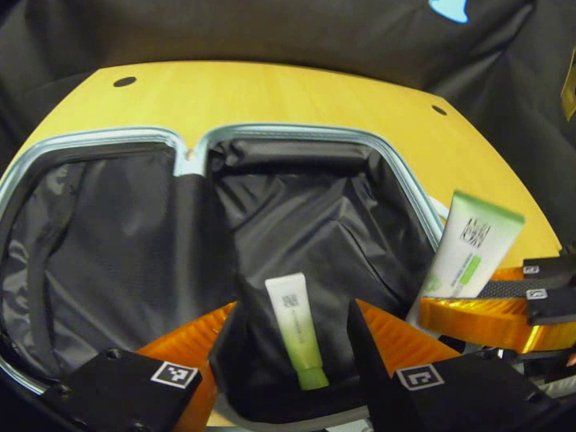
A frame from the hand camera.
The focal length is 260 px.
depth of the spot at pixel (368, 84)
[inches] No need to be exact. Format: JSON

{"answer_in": 23}

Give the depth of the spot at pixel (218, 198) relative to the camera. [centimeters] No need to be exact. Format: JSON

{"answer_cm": 25}

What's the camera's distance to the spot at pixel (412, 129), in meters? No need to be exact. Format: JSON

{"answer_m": 0.48}

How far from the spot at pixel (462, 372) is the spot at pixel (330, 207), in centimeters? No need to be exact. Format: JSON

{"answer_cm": 25}

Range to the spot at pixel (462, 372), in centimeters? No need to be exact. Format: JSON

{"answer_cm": 6}

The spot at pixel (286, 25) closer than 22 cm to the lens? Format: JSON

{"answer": false}

